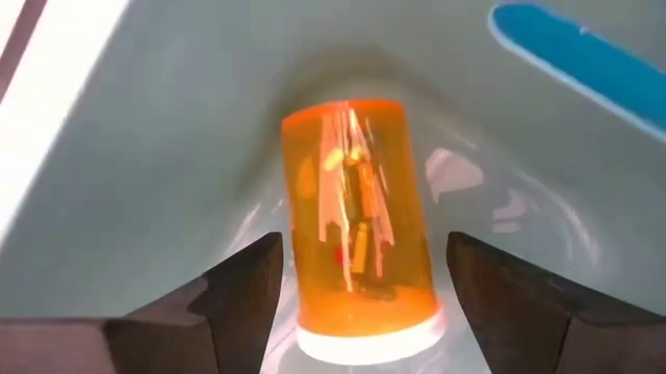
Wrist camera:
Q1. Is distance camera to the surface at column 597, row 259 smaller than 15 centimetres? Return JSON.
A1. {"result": true}

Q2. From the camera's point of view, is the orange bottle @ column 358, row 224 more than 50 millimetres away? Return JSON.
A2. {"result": true}

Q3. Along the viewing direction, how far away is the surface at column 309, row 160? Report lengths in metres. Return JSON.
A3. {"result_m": 0.094}

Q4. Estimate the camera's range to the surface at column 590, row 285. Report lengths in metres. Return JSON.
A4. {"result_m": 0.111}

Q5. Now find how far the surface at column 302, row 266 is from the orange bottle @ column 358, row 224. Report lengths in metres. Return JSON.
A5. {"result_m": 0.021}

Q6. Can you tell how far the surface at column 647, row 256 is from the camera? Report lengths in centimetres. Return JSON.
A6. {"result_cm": 9.6}

